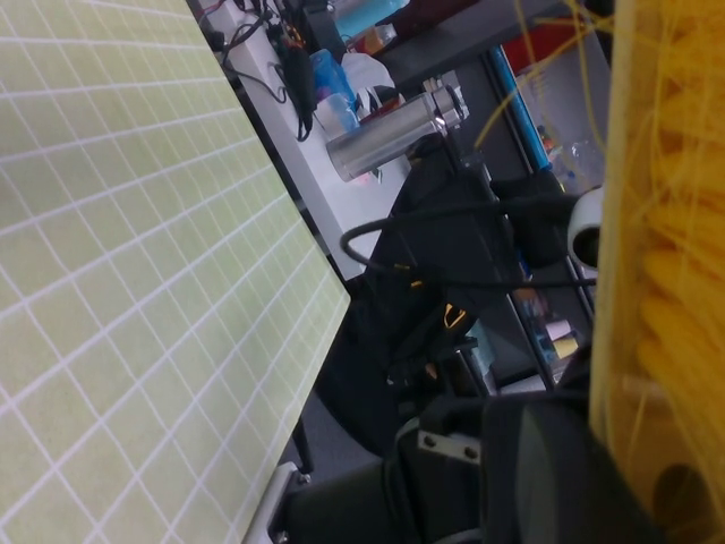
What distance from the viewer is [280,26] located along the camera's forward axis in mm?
1055

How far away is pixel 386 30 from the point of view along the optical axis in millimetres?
1357

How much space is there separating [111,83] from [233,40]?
38.2 cm

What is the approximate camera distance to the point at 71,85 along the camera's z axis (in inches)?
20.77

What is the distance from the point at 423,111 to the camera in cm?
103.6

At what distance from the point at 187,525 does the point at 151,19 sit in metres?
0.521

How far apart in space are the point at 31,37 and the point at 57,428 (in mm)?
294

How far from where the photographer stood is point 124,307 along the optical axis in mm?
478

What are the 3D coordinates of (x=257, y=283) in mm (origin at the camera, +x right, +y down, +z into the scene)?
(-103, -3, 700)

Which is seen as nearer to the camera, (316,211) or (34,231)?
(34,231)

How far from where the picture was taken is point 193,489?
0.468 meters

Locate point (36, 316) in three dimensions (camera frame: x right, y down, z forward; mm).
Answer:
(-185, 17, 399)

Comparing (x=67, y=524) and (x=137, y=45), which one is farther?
(x=137, y=45)

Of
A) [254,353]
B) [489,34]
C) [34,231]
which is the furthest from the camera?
[489,34]

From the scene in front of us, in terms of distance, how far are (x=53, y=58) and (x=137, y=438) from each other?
0.293m

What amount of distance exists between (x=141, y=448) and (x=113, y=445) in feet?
0.076

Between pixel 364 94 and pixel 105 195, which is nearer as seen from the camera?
pixel 105 195

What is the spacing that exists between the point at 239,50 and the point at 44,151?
526mm

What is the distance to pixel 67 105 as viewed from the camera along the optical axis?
1.675 feet

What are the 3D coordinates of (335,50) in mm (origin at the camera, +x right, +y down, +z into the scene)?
(-39, -401, 1168)

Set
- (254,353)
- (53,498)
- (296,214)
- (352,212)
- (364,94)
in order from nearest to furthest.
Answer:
(53,498), (254,353), (296,214), (352,212), (364,94)

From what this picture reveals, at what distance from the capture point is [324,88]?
1094mm

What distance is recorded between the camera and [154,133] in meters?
0.623
